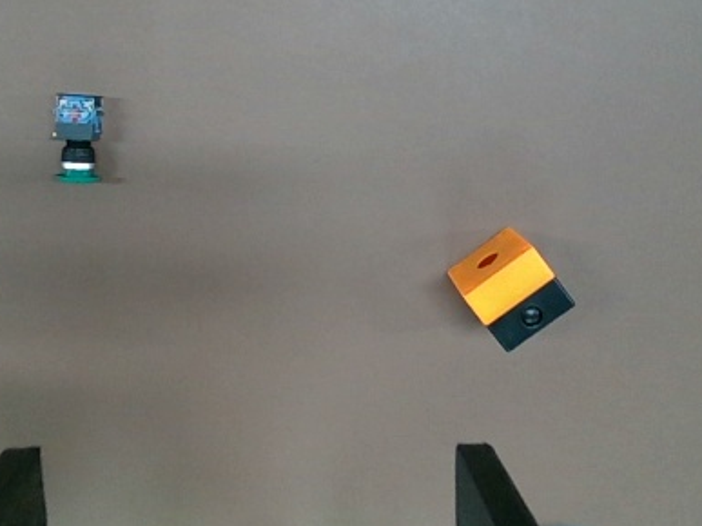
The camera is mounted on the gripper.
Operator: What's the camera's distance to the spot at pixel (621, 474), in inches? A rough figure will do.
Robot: 29
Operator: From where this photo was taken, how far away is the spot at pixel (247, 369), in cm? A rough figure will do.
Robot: 69
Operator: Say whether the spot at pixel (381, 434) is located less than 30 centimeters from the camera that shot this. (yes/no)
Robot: No.
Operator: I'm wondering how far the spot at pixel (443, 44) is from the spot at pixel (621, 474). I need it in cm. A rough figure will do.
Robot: 47
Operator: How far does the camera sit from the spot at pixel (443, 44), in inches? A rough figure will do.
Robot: 24
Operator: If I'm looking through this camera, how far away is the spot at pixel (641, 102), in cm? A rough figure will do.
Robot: 64
